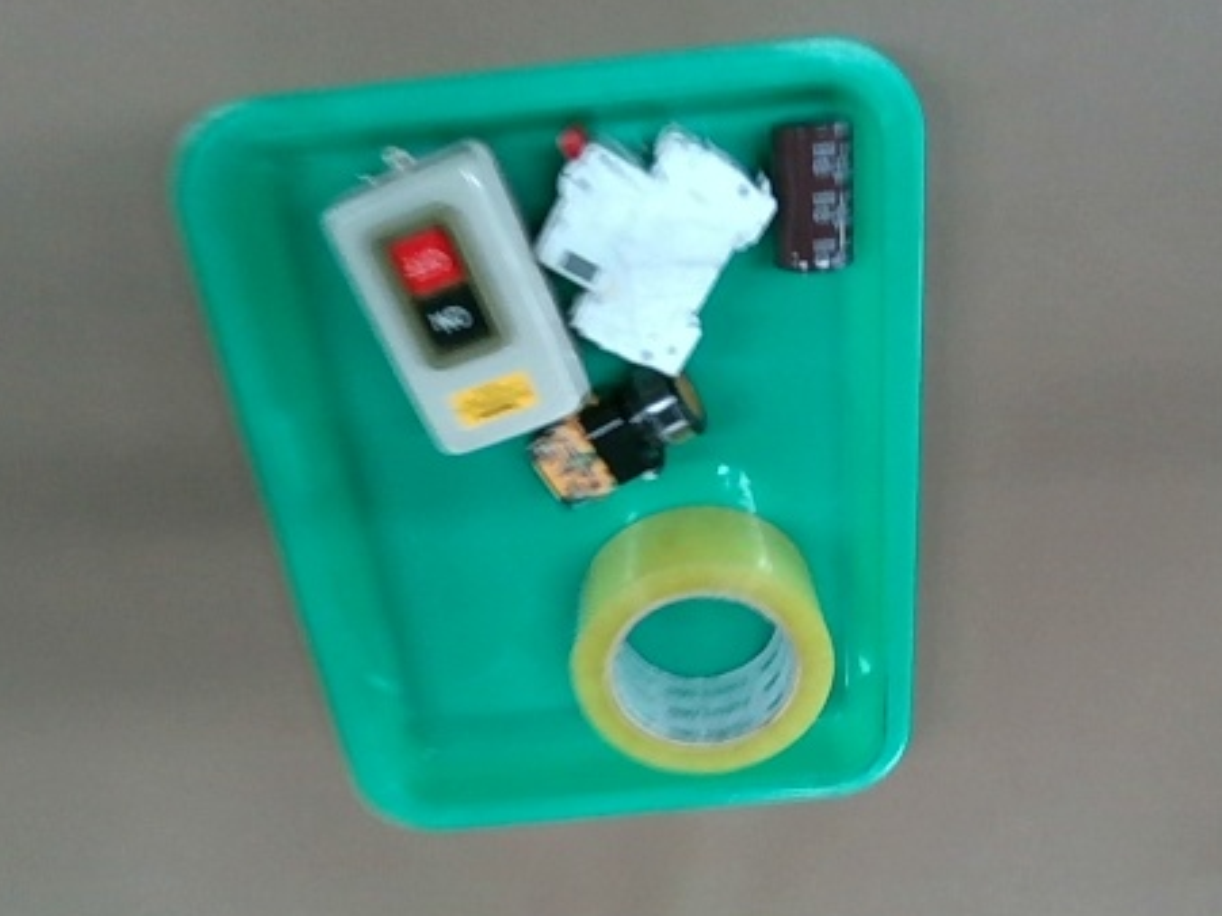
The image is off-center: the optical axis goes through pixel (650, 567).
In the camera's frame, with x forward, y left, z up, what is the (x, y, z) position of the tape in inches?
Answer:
(18.7, -1.6, -2.7)
